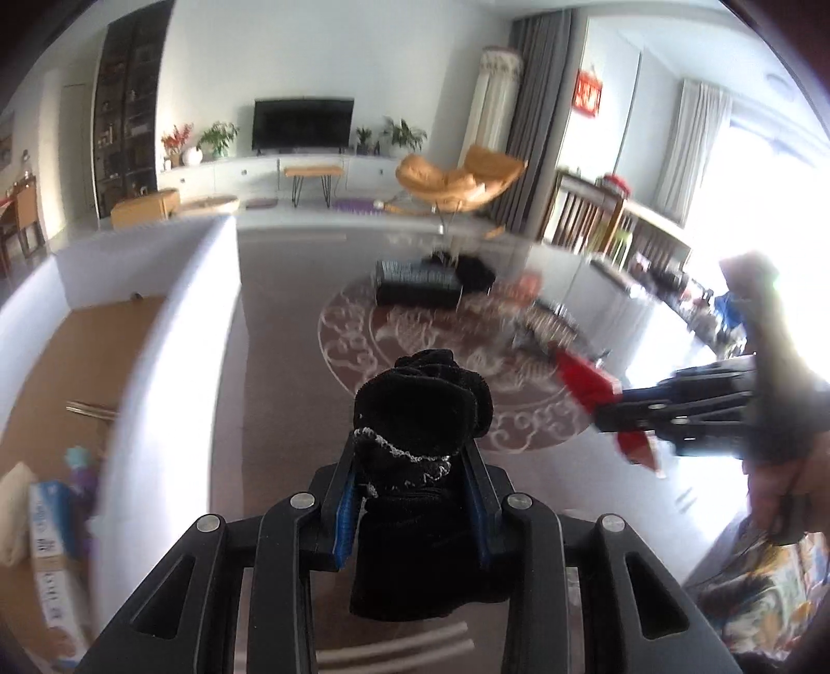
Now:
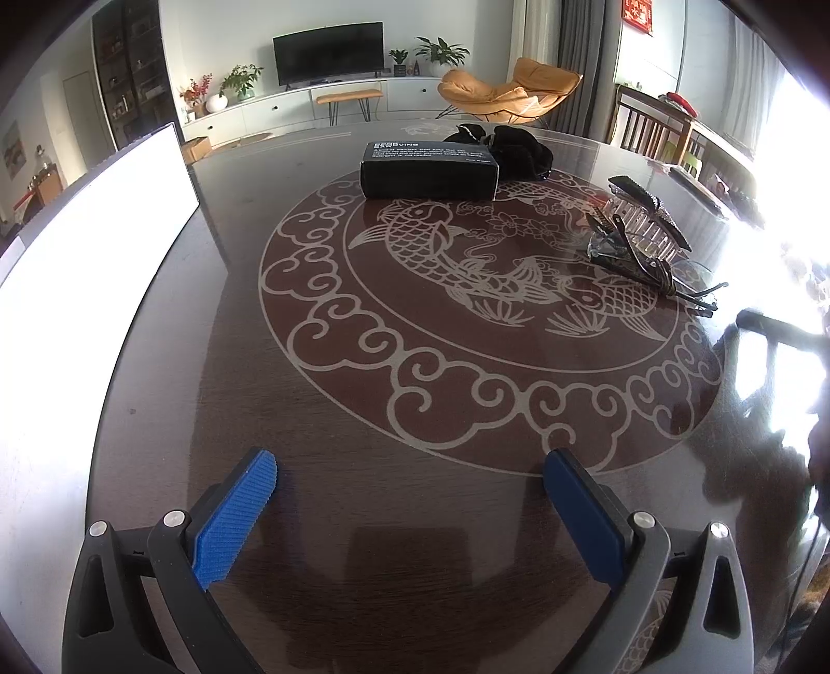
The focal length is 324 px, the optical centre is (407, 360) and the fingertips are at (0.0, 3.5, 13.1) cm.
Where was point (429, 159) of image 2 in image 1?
[420, 285]
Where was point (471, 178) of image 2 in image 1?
[444, 296]
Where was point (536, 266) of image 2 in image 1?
[483, 352]
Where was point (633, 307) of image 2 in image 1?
[539, 374]
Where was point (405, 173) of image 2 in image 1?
[404, 291]
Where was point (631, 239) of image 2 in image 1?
[540, 335]
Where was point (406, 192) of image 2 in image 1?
[402, 301]
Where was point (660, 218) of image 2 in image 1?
[560, 319]
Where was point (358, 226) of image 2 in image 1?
[377, 324]
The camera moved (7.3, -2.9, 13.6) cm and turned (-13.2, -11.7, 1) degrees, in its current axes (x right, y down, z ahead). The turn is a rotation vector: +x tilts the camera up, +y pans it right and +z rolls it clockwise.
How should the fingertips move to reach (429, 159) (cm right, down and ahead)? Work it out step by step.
In image 1: (420, 285)
Lens distortion: large, but it mostly cancels out here
Without the rotation = (420, 285) rotated by (13.2, 11.7, -1) degrees = (490, 195)
Shift in x = 490 - 429 = 61 px
Pixels from centre = 490 - 407 = 83 px
Depth = (focal length * move right - pixels from centre * move ahead) / shift = (324 * 7.3 - 83 * 13.6) / 61 = (2365.2 - 1128.8) / 61 = 1236.4 / 61 = 20.3 cm
Right of the camera: about 1.6 cm
Down from the camera: about -14.6 cm
From the fingertips = (right, down, depth) - fingertips = (1.6, -14.6, 20.3) - (0.0, 3.5, 13.1) = (1.6, -18.1, 7.2) cm
Is that point where the fingertips would close? no
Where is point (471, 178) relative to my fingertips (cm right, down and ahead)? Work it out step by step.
In image 1: (444, 296)
Lens distortion: too large to triangulate
Depth: about 22.0 cm
Right of the camera: about 5.0 cm
Down from the camera: about -14.2 cm
From the fingertips = (right, down, depth) - fingertips = (5.0, -14.2, 22.0) - (0.0, 3.5, 13.1) = (5.0, -17.7, 8.9) cm
Is that point where the fingertips would close? no
